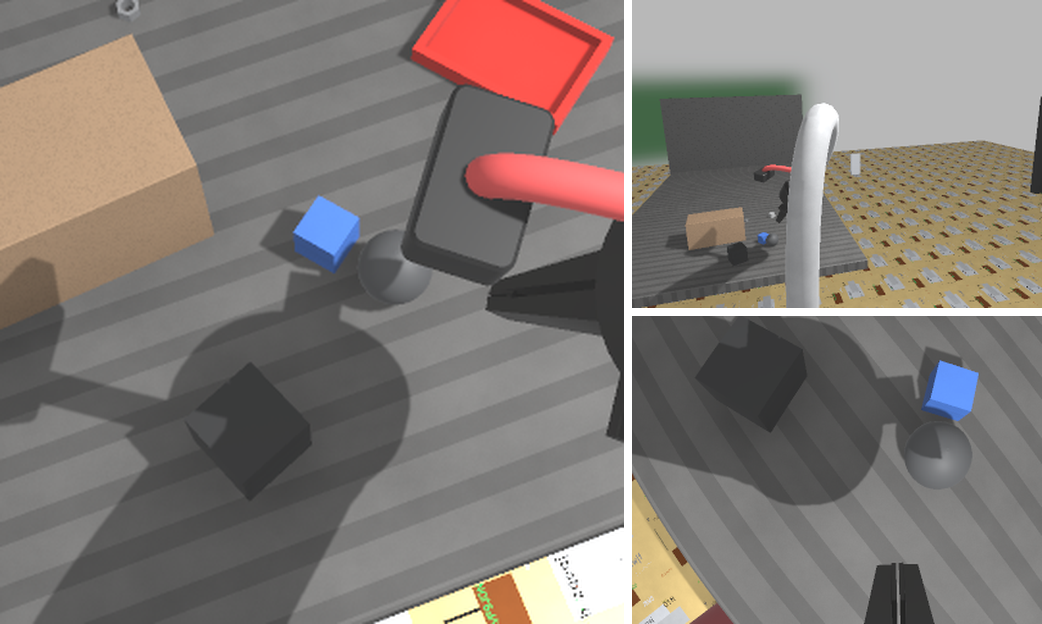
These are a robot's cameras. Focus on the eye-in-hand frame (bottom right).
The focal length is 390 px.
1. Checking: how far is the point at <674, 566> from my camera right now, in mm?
The camera is 914 millimetres from the point at <674, 566>.
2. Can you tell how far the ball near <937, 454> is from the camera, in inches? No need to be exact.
Its depth is about 8 inches.
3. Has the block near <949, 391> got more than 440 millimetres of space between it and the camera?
no
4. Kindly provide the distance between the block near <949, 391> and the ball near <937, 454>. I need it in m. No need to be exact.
About 0.04 metres, straight-line.
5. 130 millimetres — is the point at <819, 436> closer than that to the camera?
no
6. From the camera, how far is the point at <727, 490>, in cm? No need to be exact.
The depth is 24 centimetres.
